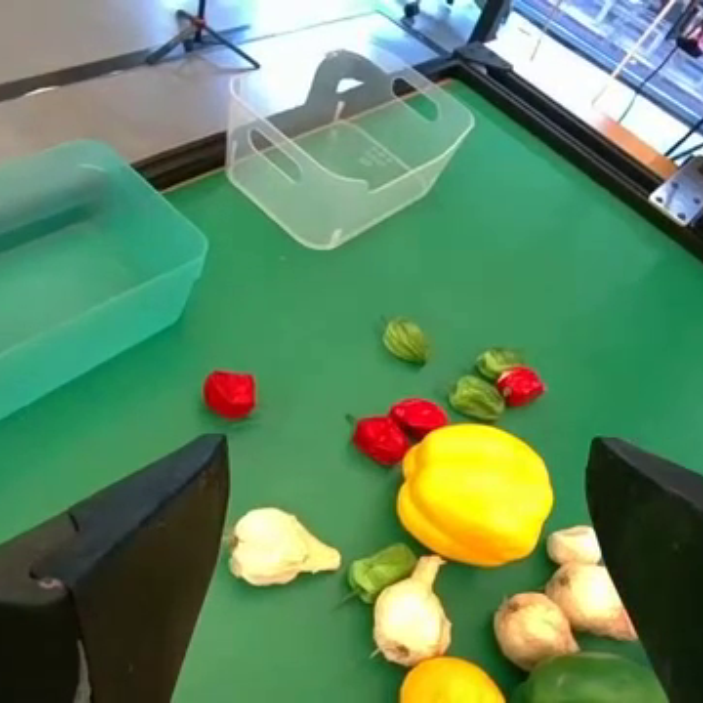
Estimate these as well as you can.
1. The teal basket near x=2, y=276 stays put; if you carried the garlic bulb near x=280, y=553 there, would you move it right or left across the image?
Left
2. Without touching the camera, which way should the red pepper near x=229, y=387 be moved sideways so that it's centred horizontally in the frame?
Right
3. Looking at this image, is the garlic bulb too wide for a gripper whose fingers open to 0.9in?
Yes
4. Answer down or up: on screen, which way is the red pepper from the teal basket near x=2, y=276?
Down
